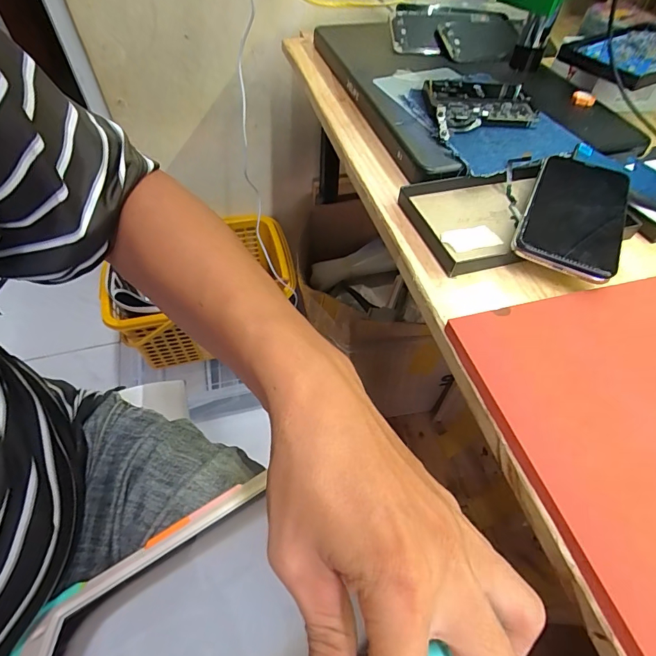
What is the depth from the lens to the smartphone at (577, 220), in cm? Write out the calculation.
Edges: (594, 165), (559, 272)
Physical size parallel to the image plane ≈ 8.7 cm
Size in pixels = √((594 - 559)² + (272 - 165)²) = 113 px
Focal length ≈ 400 px
Depth = focal length · physical size / size in pixels = 400 · 8.7 / 113 = 30.8 cm
